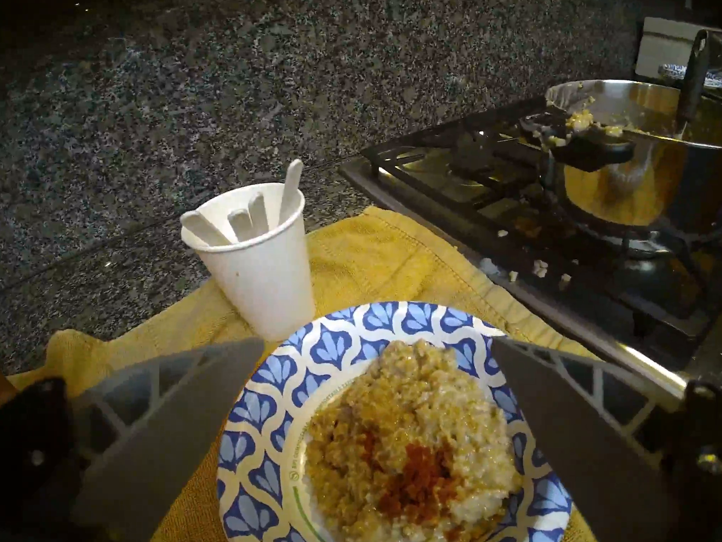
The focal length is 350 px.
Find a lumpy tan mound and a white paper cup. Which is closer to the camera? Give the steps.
Lumpy tan mound: at (418, 437), depth ≈ 18.0 cm
White paper cup: at (261, 271), depth ≈ 22.9 cm
Compare the depths: 18.0 < 22.9
Answer: lumpy tan mound
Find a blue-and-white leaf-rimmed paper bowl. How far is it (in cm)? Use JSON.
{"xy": [267, 393], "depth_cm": 19.9}
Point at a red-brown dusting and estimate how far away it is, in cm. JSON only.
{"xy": [418, 472], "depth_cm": 16.3}
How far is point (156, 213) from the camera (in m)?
0.483
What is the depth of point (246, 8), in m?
0.420
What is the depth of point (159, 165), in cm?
45.6
